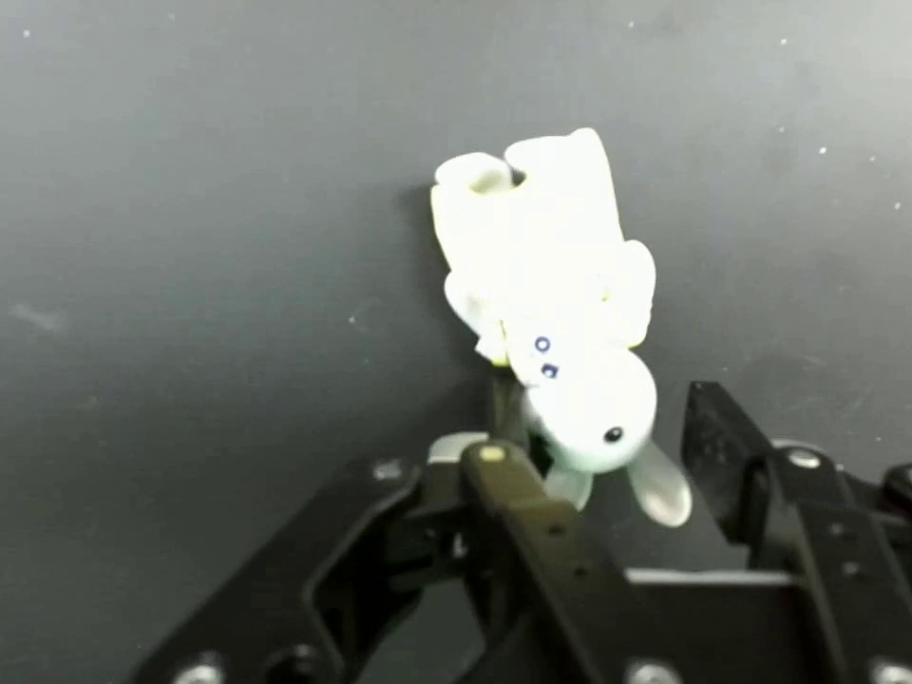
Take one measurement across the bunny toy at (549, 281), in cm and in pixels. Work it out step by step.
True size ≈ 8.7 cm
Endpoints: (528, 139), (584, 504)
Size in the image = √((584 − 528)² + (504 − 139)²) = 369 px
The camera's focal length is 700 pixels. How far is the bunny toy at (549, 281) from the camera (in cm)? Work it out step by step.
Distance from the camera = focal length × true size / size in the image = 700 × 8.7 / 369 = 16.5 cm
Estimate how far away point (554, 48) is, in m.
0.166
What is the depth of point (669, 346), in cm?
19.0
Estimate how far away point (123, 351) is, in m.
0.160
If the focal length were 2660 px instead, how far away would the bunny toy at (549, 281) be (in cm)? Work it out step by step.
Distance from the camera = focal length × true size / size in the image = 2660 × 8.7 / 369 = 62.7 cm
